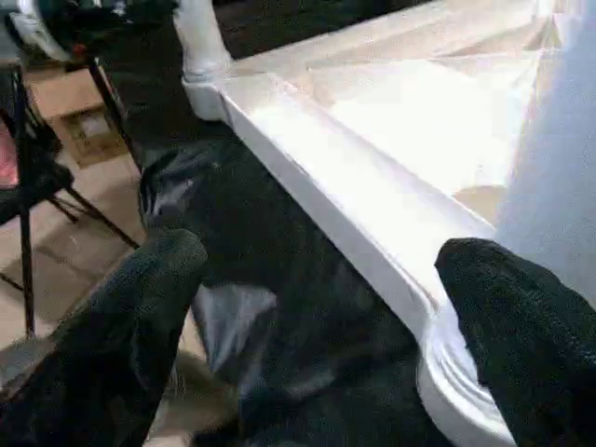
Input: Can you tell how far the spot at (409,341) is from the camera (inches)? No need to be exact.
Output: Looks like 8 in.
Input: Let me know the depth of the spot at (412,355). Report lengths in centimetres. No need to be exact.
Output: 19 cm or so.
